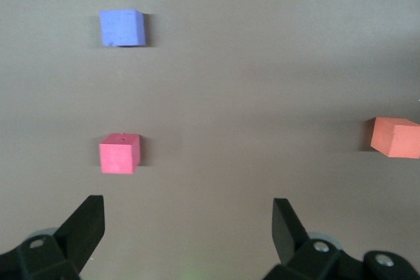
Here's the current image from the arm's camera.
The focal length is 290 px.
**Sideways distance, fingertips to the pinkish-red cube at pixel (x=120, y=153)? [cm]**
left: 15.1 centimetres

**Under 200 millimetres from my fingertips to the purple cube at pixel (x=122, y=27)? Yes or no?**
no

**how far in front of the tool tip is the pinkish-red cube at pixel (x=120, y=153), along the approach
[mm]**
approx. 364 millimetres

